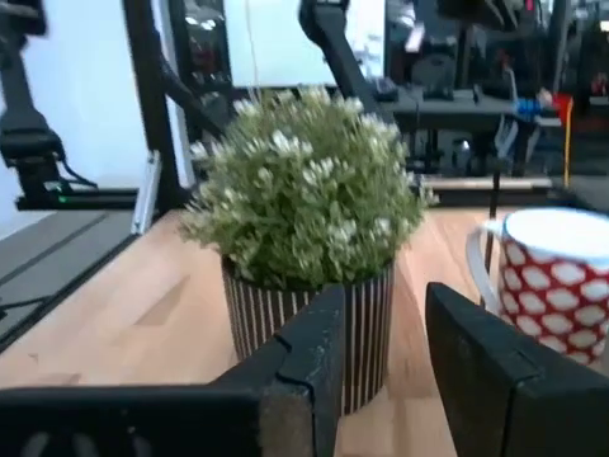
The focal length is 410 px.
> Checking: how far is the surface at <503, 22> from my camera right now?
16.8 inches.
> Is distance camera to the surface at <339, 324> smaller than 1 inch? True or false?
False.
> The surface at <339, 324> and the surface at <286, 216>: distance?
6.8 inches.
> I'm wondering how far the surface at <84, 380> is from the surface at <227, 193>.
9.6 inches.
